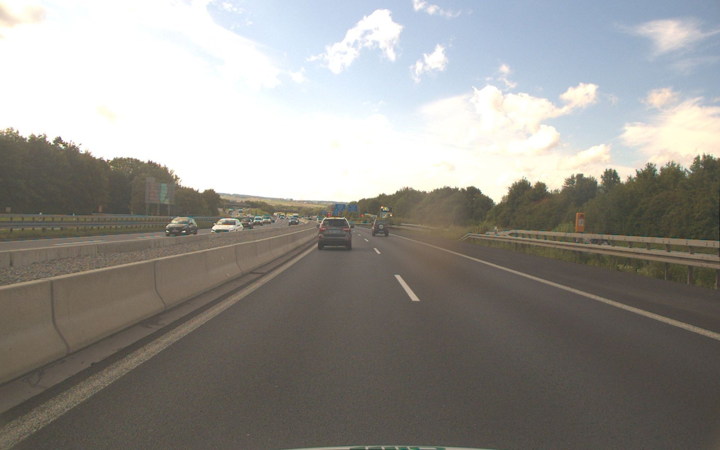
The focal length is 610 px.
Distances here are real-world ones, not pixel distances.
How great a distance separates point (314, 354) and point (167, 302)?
4.43 meters

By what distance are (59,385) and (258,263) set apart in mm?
14634

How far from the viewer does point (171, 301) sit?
10638mm

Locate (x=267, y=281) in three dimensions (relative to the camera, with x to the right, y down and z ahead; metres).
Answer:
(-2.50, 1.48, 15.47)

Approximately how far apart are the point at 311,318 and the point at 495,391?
4503mm

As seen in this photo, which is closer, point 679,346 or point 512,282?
point 679,346

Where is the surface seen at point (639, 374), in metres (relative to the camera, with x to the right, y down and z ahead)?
(2.83, 1.51, 6.27)

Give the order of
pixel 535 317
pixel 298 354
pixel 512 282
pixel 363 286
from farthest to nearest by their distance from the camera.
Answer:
1. pixel 512 282
2. pixel 363 286
3. pixel 535 317
4. pixel 298 354

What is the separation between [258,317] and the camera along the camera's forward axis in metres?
9.72

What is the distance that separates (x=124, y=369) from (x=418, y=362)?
3.10 metres

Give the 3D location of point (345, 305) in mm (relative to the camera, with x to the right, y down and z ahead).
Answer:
(-374, 1484, 11260)

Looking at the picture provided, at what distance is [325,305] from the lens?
11.0m

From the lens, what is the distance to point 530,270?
63.0 ft

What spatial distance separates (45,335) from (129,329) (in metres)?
2.06

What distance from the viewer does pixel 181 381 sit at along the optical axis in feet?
19.3

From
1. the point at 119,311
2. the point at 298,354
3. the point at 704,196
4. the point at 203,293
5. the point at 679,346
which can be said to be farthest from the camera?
the point at 704,196

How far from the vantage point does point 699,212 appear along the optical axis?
69281 mm

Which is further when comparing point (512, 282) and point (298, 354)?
point (512, 282)

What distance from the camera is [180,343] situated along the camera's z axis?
753 centimetres

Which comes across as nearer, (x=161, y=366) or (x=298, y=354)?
(x=161, y=366)

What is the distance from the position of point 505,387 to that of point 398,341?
2.35 meters

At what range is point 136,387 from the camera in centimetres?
561

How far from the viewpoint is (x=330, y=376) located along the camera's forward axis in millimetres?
6108
